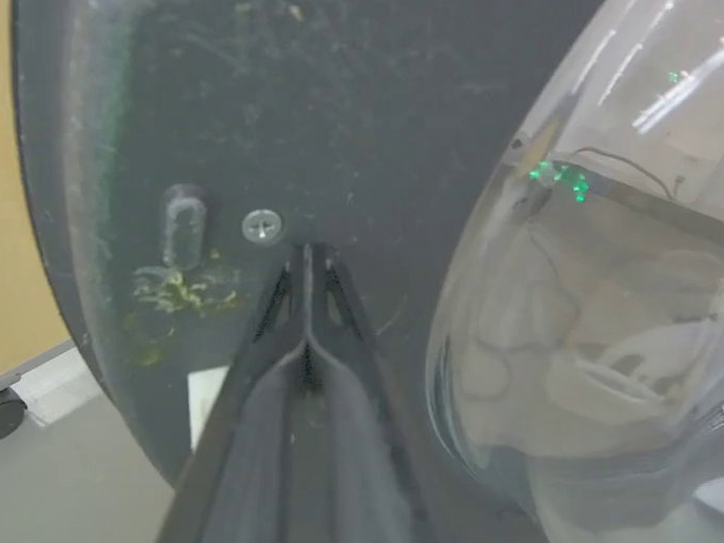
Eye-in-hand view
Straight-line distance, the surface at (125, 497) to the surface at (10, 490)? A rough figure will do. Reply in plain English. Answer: The segment joining the surface at (125, 497) and the surface at (10, 490) has a length of 14 cm.
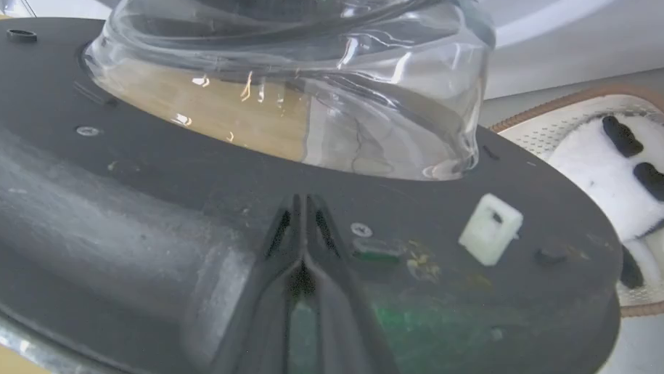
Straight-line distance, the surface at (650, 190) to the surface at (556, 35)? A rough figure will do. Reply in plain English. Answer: The segment joining the surface at (650, 190) and the surface at (556, 35) has a length of 19 cm.
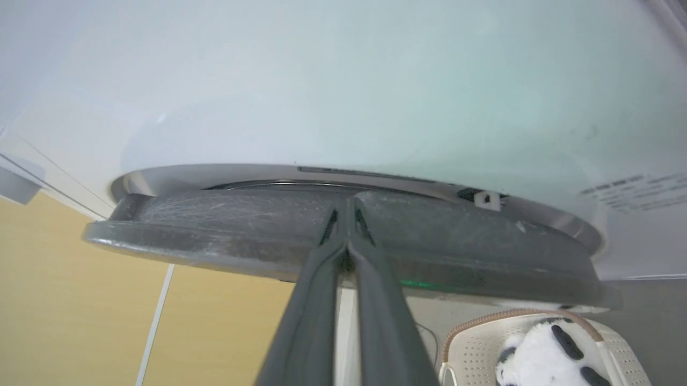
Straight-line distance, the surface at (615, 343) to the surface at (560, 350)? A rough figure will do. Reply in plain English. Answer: The segment joining the surface at (615, 343) and the surface at (560, 350) has a length of 8 cm.
